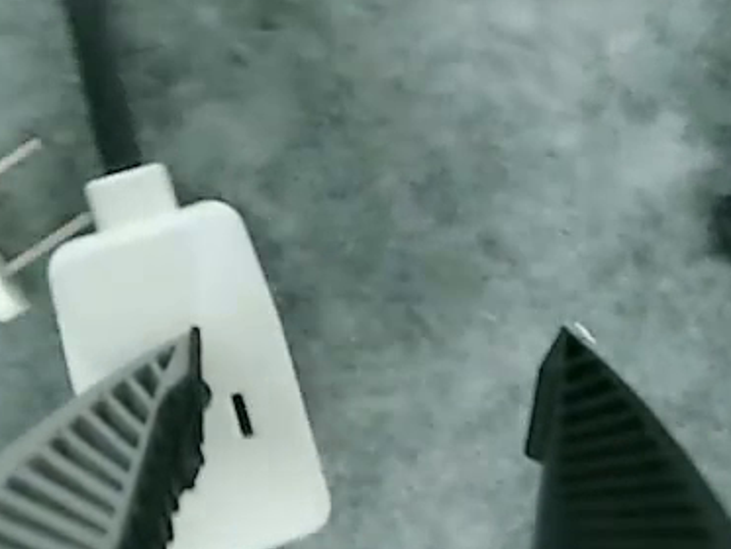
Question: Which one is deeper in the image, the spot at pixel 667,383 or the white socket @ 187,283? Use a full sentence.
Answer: Comparing the spot at pixel 667,383 and the white socket @ 187,283, the more distant object is the spot at pixel 667,383.

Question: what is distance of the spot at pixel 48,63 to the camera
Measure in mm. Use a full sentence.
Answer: From the viewpoint of this photo, the spot at pixel 48,63 is 124 mm away.

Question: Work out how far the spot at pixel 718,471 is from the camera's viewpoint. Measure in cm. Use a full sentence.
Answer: The depth of the spot at pixel 718,471 is 16.8 cm.

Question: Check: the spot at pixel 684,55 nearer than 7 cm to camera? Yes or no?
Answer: no

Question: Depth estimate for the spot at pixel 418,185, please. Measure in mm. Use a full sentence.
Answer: The distance from the camera to the spot at pixel 418,185 is 144 mm.

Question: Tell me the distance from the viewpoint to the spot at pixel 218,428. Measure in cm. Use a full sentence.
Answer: From the lens, the spot at pixel 218,428 is about 12.7 cm away.

